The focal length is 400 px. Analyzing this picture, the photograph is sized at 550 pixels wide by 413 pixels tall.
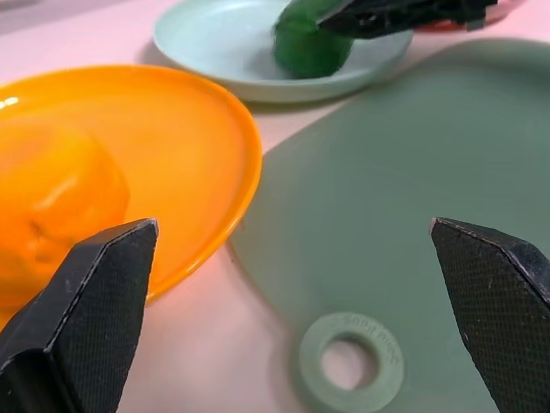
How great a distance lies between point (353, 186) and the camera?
201mm

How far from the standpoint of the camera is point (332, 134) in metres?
0.232

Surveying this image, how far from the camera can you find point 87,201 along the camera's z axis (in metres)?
0.145

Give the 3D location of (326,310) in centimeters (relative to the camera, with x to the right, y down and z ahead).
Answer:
(2.0, 4.0, 15.3)

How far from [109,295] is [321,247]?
0.114 m

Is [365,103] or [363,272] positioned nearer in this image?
[363,272]

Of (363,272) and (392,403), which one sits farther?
(363,272)

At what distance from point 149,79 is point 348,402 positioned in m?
0.227

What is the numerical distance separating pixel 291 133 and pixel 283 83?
0.031 m

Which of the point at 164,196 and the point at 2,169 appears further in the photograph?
the point at 164,196

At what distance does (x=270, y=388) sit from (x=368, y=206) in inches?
3.78

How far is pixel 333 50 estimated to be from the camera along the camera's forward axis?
10.18 inches

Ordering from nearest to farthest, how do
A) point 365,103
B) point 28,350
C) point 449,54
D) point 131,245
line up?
point 28,350 → point 131,245 → point 365,103 → point 449,54

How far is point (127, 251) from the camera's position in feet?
0.271

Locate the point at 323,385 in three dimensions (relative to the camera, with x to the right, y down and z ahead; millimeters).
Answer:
(16, 60, 133)

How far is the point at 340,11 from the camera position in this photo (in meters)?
0.234

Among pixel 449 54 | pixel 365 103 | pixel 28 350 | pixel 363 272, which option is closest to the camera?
pixel 28 350

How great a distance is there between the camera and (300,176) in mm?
207

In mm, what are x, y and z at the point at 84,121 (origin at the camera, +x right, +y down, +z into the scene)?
(-121, -54, 243)

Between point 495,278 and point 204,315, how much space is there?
10.8cm

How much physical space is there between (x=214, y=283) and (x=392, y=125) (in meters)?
0.145

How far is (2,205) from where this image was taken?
0.129 m

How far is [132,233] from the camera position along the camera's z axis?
0.086m
